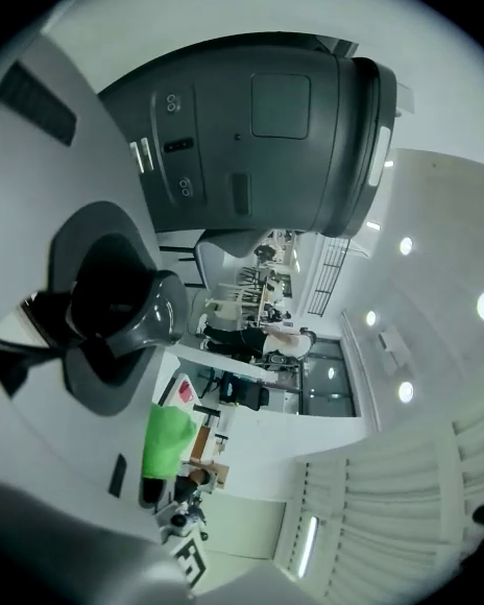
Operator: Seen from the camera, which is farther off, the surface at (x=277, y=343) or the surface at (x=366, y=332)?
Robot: The surface at (x=366, y=332)
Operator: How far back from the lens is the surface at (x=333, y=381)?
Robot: 4.68 m
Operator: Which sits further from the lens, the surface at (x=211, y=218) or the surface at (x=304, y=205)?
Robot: The surface at (x=211, y=218)
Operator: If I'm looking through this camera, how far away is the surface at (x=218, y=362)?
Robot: 0.19 m
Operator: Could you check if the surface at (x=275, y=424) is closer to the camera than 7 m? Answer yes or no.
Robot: Yes
